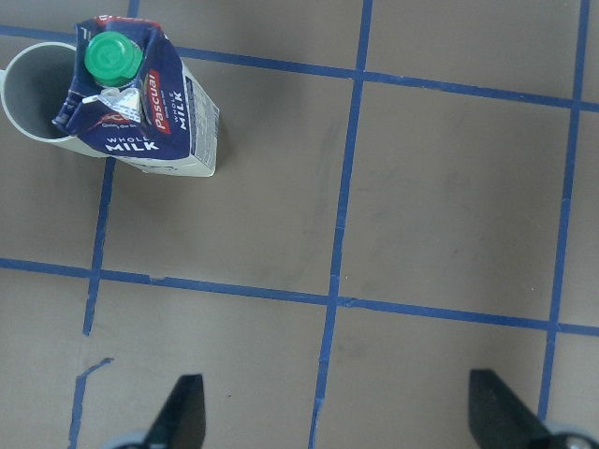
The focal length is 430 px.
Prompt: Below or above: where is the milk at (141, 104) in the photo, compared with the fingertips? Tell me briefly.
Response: The milk at (141, 104) appears above the fingertips in the photo.

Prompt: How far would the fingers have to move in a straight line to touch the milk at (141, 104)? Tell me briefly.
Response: Roughly 19.8cm.

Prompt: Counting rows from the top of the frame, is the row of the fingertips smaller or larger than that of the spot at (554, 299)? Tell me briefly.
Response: The row number is larger for the fingertips.

